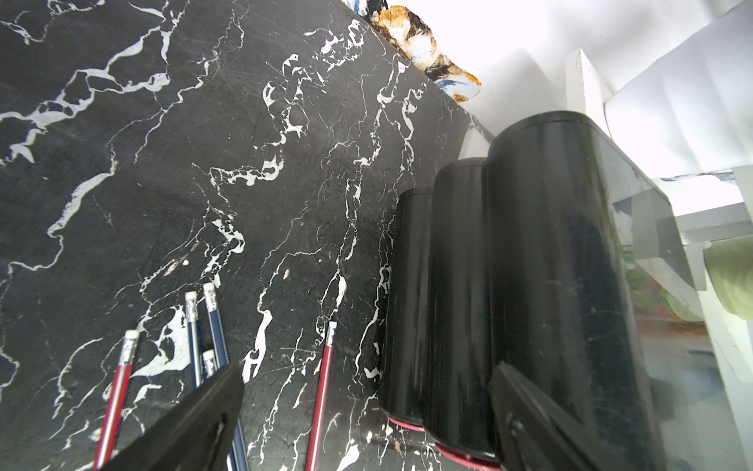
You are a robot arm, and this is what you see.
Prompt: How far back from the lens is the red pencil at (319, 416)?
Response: That's 0.214 m.

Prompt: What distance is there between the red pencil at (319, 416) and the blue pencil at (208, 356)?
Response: That's roughly 0.097 m.

